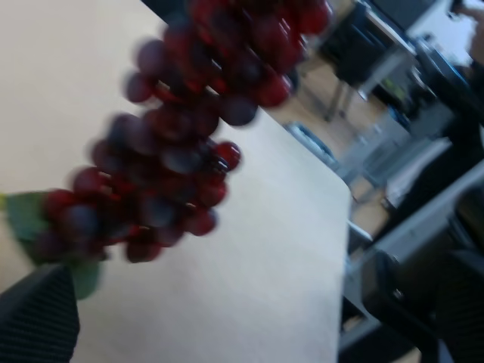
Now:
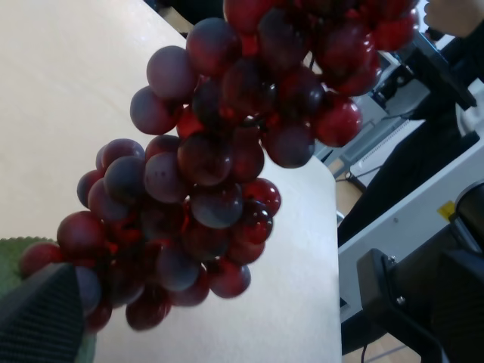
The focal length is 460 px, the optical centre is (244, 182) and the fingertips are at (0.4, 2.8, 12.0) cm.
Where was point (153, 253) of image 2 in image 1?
[139, 197]
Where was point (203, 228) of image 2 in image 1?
[172, 174]
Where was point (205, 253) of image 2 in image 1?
[176, 196]
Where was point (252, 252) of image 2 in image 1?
[216, 196]
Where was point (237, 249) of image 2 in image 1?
[203, 195]
